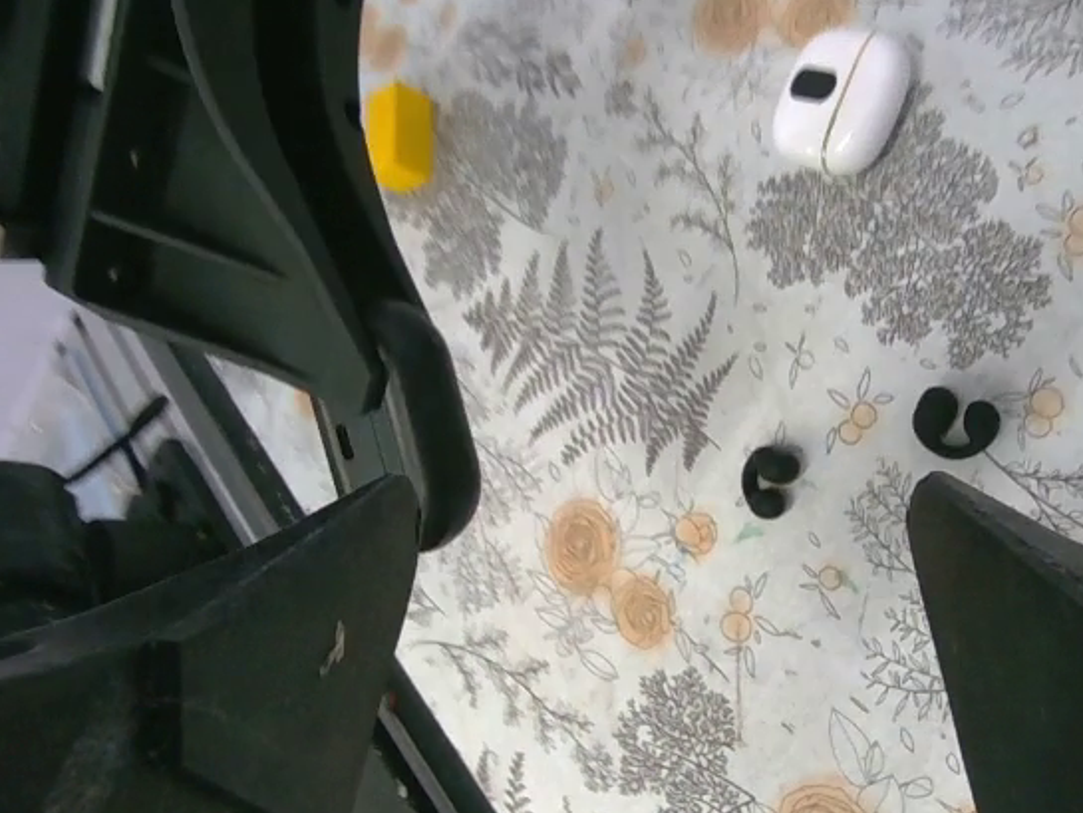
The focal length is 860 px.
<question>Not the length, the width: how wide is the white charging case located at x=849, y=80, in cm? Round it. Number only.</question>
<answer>4</answer>
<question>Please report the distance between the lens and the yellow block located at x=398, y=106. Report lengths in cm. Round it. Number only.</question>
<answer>45</answer>
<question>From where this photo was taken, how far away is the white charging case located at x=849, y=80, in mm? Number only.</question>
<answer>305</answer>
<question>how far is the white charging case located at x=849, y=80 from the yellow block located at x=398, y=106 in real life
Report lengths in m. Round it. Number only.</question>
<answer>0.26</answer>
